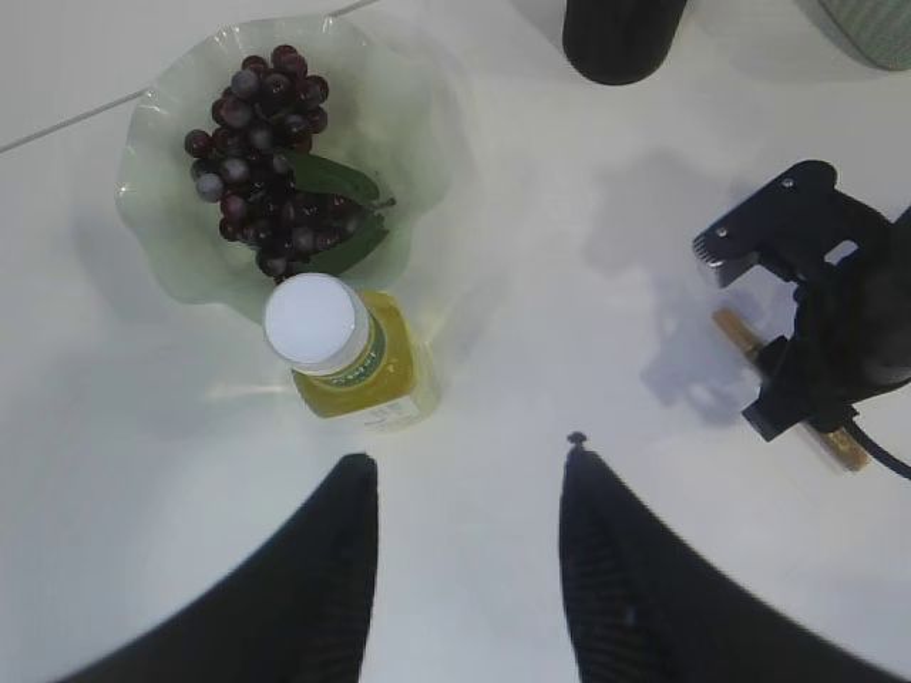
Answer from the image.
Q1. 90 cm forward along the gripper axis — would that still leave it short of the black pen holder seen at (615, 36)? Return a boolean.
A1. False

Q2. Where do I need to move, side to side and up and down, to be pointing at the black pen holder seen at (615, 36)?
A2. Right 10.1 cm / up 7.9 cm

